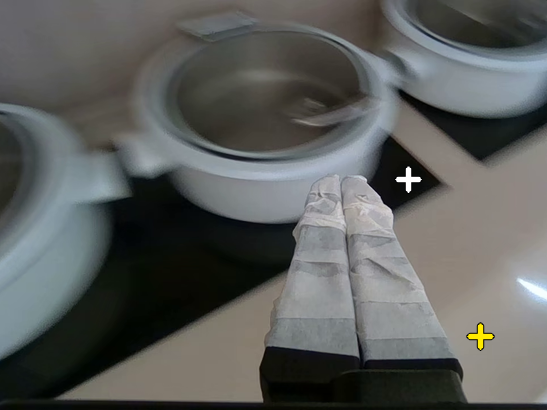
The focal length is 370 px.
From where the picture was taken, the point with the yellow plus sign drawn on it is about 430mm away.
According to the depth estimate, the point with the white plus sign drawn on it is 580mm from the camera.
